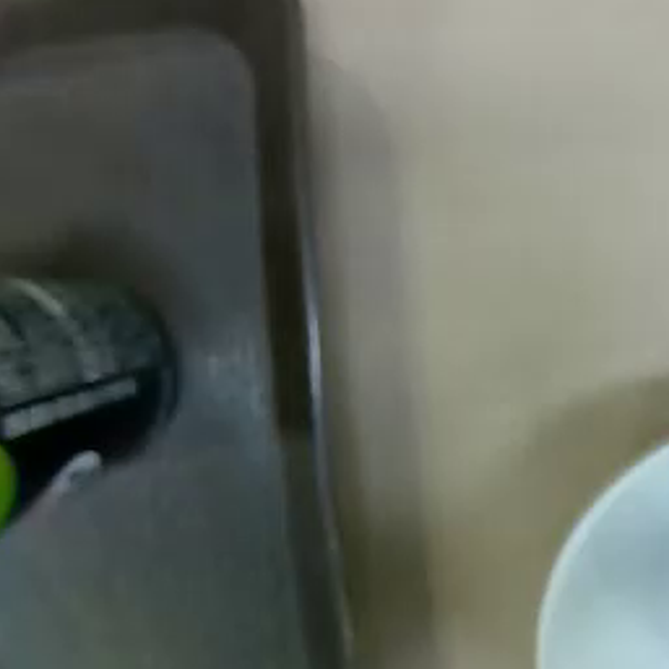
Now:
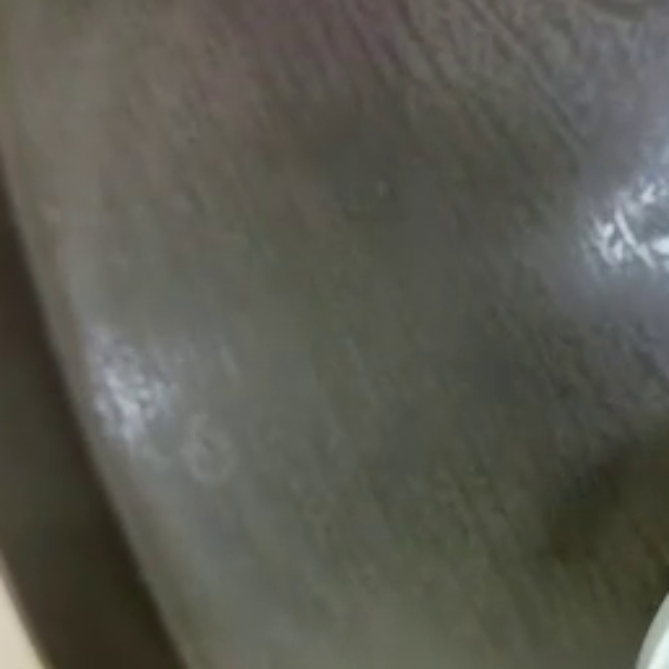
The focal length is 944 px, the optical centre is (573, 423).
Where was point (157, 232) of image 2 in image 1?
out of view
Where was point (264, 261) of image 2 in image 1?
out of view
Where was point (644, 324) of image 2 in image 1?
out of view
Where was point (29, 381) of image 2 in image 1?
out of view
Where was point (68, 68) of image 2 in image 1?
out of view
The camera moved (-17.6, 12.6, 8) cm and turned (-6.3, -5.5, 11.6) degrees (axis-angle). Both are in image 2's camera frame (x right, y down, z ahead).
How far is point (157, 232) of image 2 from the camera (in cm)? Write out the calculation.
Match in image 1: out of view, so can't triangulate
Depth by eye ≈ 16.1 cm
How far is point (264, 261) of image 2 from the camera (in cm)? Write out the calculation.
Match in image 1: out of view, so can't triangulate
Depth by eye ≈ 16.4 cm
